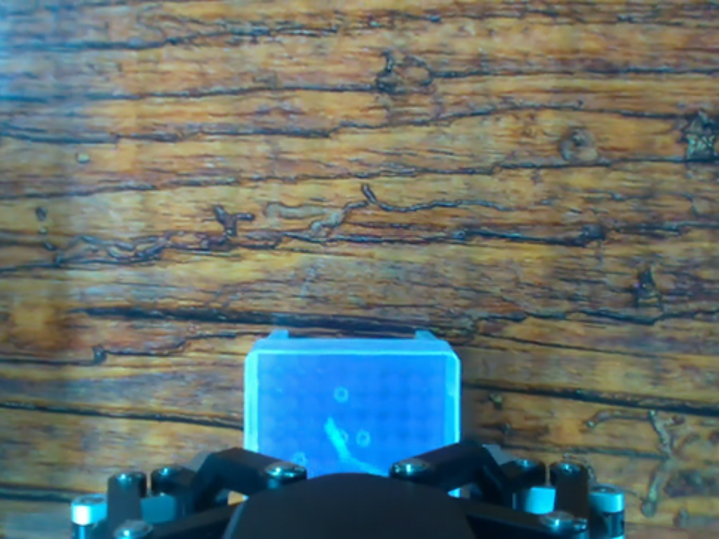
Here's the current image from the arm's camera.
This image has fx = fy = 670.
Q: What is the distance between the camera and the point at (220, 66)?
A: 32.2 cm
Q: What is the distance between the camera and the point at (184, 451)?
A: 33.4 cm
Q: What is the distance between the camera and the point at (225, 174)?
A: 32.6 cm
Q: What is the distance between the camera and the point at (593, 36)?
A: 32.3 cm
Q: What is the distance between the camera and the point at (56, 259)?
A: 32.7 cm
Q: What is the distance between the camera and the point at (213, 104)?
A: 32.3 cm
